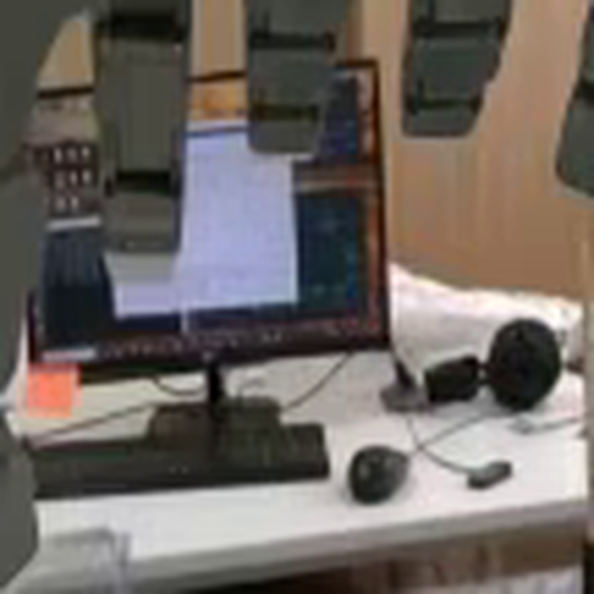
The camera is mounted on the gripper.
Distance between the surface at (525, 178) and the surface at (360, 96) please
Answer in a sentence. From the surface at (525, 178) to the surface at (360, 96) it is 1.736 metres.
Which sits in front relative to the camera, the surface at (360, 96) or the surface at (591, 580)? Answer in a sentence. Comparing the surface at (360, 96) and the surface at (591, 580), the smaller distance from the camera belongs to the surface at (591, 580).
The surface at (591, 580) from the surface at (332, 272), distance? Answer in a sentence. The direct distance between the surface at (591, 580) and the surface at (332, 272) works out to 0.703 metres.
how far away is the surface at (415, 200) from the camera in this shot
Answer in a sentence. The distance from the camera to the surface at (415, 200) is 2.629 metres.
